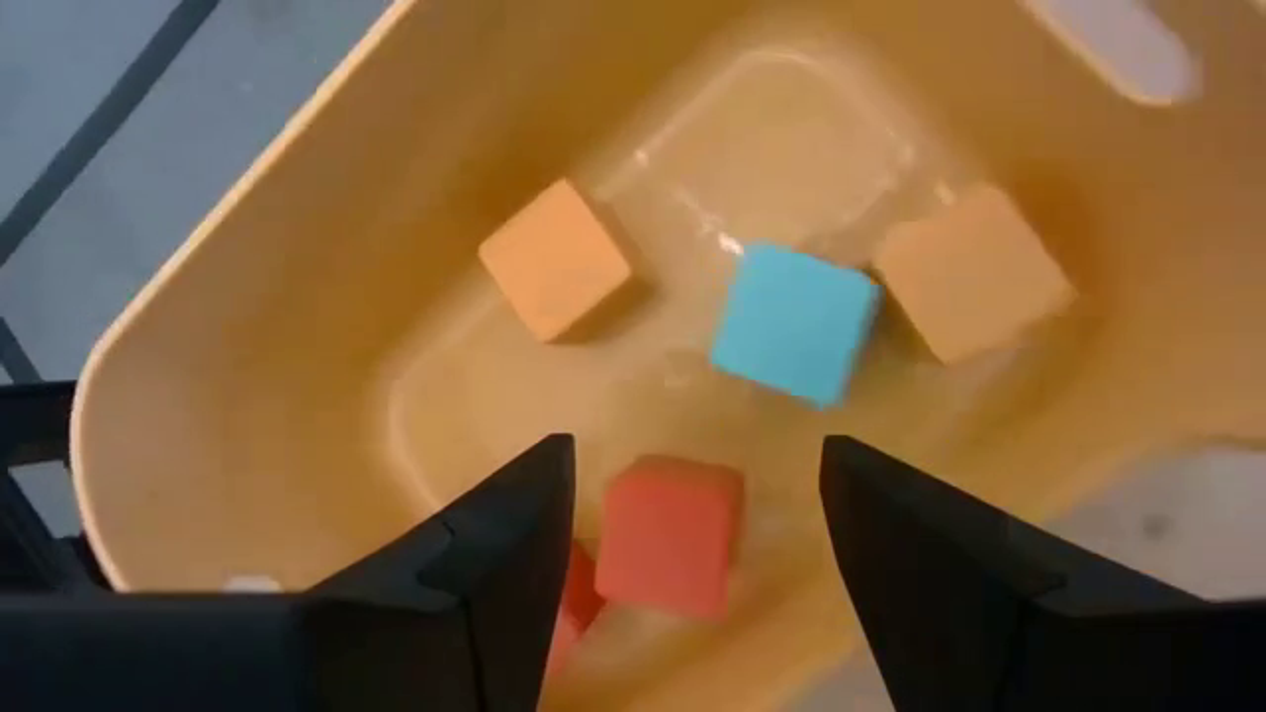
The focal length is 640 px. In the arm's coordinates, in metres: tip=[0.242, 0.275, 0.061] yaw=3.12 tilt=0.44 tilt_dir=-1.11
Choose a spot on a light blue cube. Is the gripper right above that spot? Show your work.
Light blue cube: at (792, 323)
Where the gripper would land: (728, 441)
Offset right in the image ≈ 0.016 m
Offset up in the image ≈ 0.028 m
Image right, in the arm's axes = (cos(yaw), sin(yaw)) = (cos(3.12), sin(3.12)) = (-1.000, 0.022)
Image up, in the arm's axes = (-sin(yaw), cos(yaw)) = (-0.022, -1.000)
Move = offset right * image right + offset up * image up = 0.016 * (-1.000, 0.022) + 0.028 * (-0.022, -1.000) = (-0.017, -0.028) m
New position = tip + move = (0.242, 0.275) + (-0.017, -0.028) = (0.225, 0.247) m
Length of the move = sqrt((-0.017)^2 + (-0.028)^2) = 0.033 m
Lined up (within 0.02 m)? 0.033 >= 0.02, so no
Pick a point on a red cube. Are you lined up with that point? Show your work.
Red cube: at (669, 534)
Where the gripper would land: (728, 441)
Offset right in the image ≈ -0.012 m
Offset up in the image ≈ -0.019 m
Image right, in the arm's axes = (cos(yaw), sin(yaw)) = (cos(3.12), sin(3.12)) = (-1.000, 0.022)
Image up, in the arm's axes = (-sin(yaw), cos(yaw)) = (-0.022, -1.000)
Move = offset right * image right + offset up * image up = -0.012 * (-1.000, 0.022) + (-0.019) * (-0.022, -1.000) = (0.012, 0.019) m
New position = tip + move = (0.242, 0.275) + (0.012, 0.019) = (0.254, 0.294) m
Length of the move = sqrt(0.012^2 + 0.019^2) = 0.022 m
Lined up (within 0.02 m)? 0.022 >= 0.02, so no
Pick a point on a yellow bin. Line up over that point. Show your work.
Yellow bin: at (236, 376)
Where the gripper would land: (728, 441)
Offset right in the image ≈ -0.113 m
Offset up in the image ≈ 0.018 m
Image right, in the arm's axes = (cos(yaw), sin(yaw)) = (cos(3.12), sin(3.12)) = (-1.000, 0.022)
Image up, in the arm's axes = (-sin(yaw), cos(yaw)) = (-0.022, -1.000)
Move = offset right * image right + offset up * image up = -0.113 * (-1.000, 0.022) + 0.018 * (-0.022, -1.000) = (0.113, -0.020) m
New position = tip + move = (0.242, 0.275) + (0.113, -0.020) = (0.355, 0.255) m
Length of the move = sqrt(0.113^2 + (-0.020)^2) = 0.115 m
Lined up before the move (within 0.02 m)? 0.115 >= 0.02, so no
